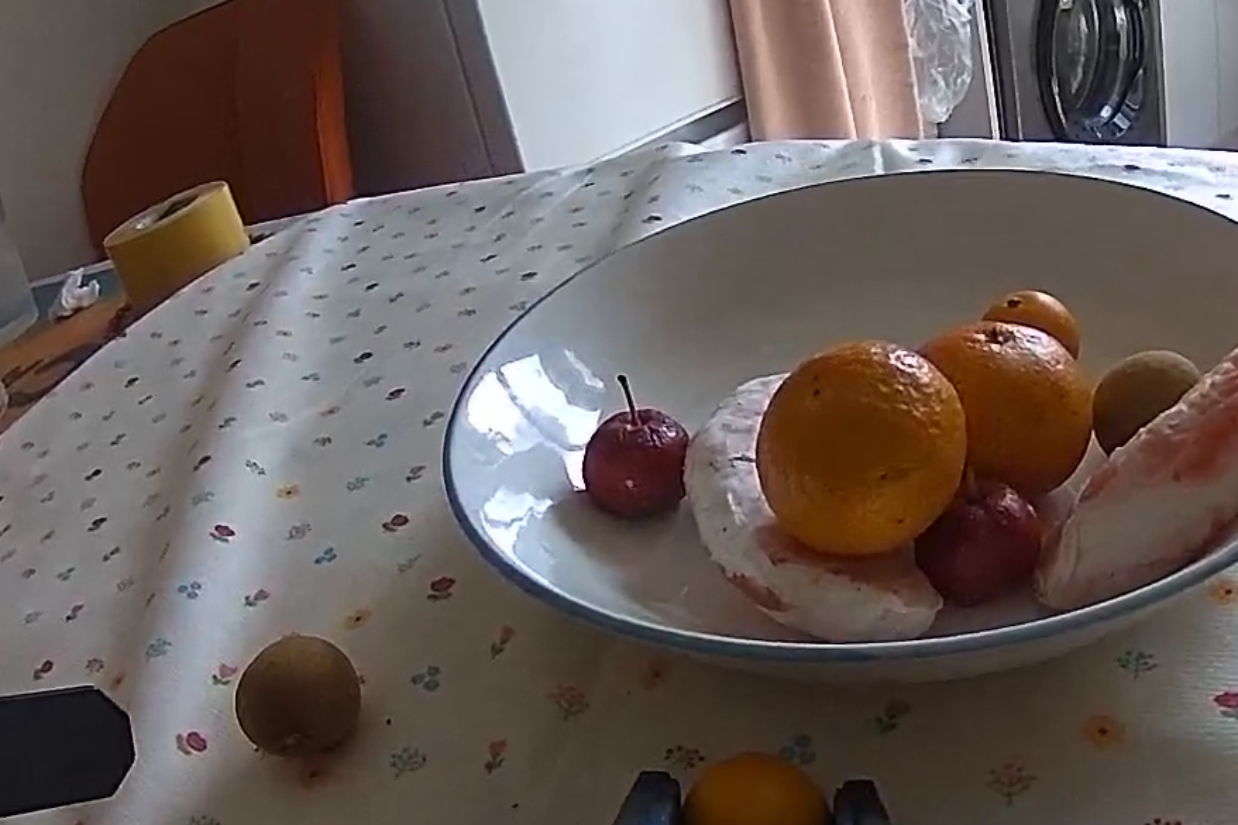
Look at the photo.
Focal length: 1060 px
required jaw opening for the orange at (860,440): 1.5 inches
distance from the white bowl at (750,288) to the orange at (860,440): 5.2 inches
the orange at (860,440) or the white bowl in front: the orange
